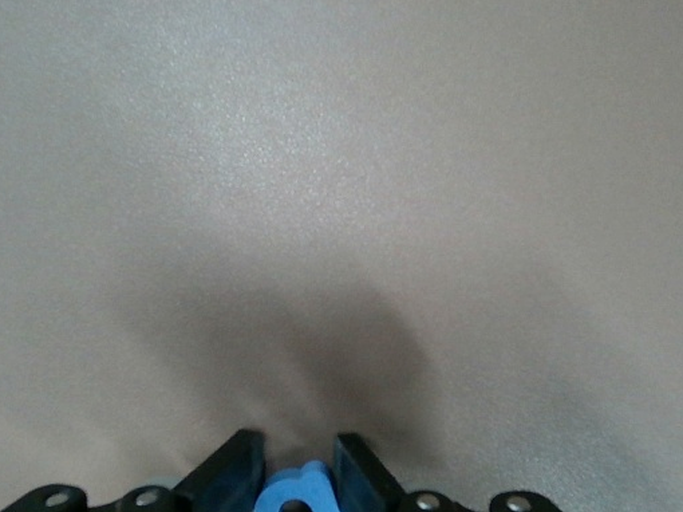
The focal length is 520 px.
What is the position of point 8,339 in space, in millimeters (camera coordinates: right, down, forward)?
(-100, 25, 151)

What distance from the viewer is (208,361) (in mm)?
151

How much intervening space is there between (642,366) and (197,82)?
152 millimetres

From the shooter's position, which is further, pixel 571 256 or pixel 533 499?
pixel 571 256

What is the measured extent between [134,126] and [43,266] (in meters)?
0.049

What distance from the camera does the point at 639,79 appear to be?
0.489 ft

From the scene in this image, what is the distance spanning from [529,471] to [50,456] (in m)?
0.143

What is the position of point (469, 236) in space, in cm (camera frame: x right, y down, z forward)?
(3.7, -0.5, 15.0)

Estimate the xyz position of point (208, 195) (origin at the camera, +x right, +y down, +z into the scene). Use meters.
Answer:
(-0.039, -0.018, 0.150)

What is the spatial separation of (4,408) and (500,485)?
0.150 meters

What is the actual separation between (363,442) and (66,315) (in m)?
0.095

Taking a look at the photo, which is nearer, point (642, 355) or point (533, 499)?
point (533, 499)

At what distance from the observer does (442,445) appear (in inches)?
5.93

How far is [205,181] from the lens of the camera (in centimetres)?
15.0

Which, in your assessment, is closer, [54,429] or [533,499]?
[533,499]

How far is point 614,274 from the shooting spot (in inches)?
5.89

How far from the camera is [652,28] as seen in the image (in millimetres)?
149

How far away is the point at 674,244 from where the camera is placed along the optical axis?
149mm

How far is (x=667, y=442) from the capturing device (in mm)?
150

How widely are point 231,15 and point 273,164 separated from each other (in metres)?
0.044

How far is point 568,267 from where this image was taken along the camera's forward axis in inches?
5.89
